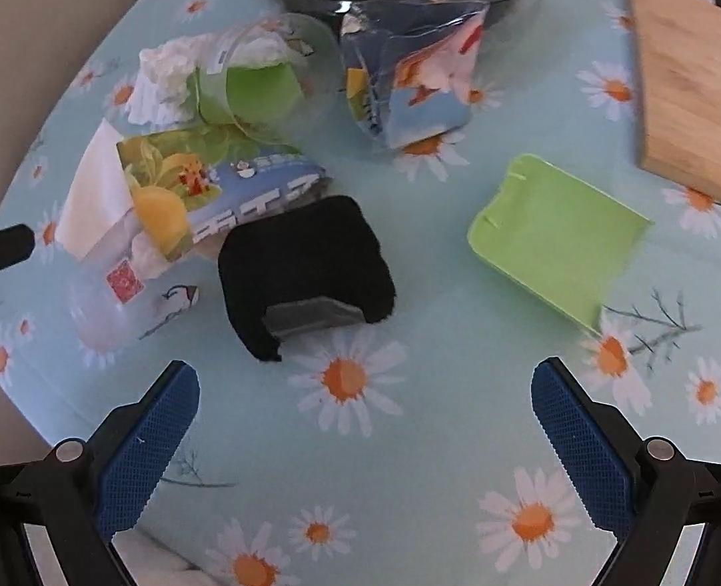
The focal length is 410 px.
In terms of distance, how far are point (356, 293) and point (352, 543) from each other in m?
0.140

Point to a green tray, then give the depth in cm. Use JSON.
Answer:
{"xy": [554, 238], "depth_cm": 20.0}

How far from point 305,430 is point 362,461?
0.118ft

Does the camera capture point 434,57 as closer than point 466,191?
Yes

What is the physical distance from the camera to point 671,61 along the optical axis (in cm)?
21.3

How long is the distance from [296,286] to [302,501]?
0.403 ft

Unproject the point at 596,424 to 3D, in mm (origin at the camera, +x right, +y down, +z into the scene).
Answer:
(52, 30, 77)

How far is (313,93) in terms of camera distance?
277mm

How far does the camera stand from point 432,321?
221mm

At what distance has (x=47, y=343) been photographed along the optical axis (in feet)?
0.883

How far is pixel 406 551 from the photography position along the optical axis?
0.191m

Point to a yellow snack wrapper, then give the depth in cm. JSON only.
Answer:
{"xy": [202, 192], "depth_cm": 20.4}

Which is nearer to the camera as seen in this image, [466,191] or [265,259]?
[265,259]

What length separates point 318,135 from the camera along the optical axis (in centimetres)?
26.6

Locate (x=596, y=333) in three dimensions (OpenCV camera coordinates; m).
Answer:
(0.127, 0.025, 0.195)

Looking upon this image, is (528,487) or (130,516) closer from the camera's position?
(130,516)

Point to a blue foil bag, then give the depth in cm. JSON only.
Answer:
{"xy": [414, 71], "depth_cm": 19.3}

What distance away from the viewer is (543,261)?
0.198 metres

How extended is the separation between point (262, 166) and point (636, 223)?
0.213 metres

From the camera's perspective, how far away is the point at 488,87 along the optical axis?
0.253 metres
